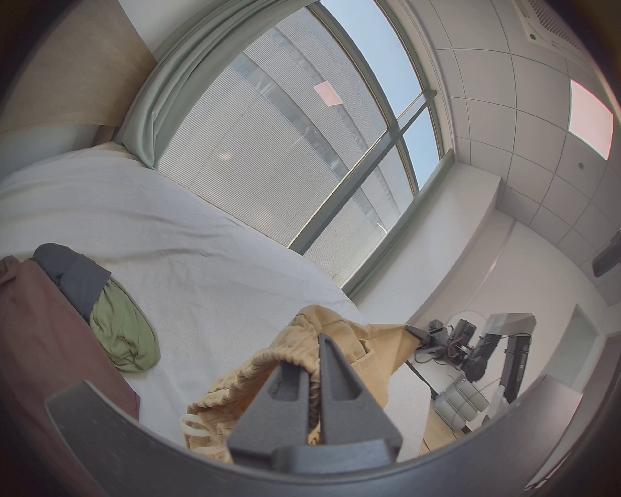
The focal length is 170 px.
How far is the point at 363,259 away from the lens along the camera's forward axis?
7.177 feet

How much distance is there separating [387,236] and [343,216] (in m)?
0.76

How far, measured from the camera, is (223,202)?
111.7 centimetres

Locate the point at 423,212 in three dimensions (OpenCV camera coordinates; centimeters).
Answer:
(154.8, -49.2, 198.5)

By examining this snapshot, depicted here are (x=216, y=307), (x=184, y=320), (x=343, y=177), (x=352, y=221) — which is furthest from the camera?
(x=352, y=221)

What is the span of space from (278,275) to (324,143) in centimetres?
113.7

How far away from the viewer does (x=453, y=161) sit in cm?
192.7

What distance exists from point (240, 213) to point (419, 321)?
2634mm

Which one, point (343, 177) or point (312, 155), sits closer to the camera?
point (312, 155)

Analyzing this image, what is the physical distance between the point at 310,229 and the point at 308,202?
25.8 centimetres

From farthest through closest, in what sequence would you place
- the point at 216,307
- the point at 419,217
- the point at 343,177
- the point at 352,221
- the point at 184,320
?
1. the point at 419,217
2. the point at 352,221
3. the point at 343,177
4. the point at 216,307
5. the point at 184,320

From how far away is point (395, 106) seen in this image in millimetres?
1313

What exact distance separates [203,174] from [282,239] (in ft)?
2.79

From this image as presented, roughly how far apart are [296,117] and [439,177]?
2.14m

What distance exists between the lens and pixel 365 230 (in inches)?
75.98

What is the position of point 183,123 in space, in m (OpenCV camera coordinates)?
(-0.770, -0.763, 0.712)

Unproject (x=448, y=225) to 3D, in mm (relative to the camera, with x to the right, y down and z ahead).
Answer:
(1756, -303, 1741)

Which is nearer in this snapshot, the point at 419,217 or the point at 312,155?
the point at 312,155

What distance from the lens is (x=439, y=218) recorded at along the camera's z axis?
183.6cm

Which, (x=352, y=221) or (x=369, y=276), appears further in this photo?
(x=369, y=276)

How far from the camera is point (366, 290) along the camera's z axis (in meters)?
2.11

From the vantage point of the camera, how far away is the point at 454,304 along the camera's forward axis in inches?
72.42

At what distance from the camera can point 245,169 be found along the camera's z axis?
108.7 cm
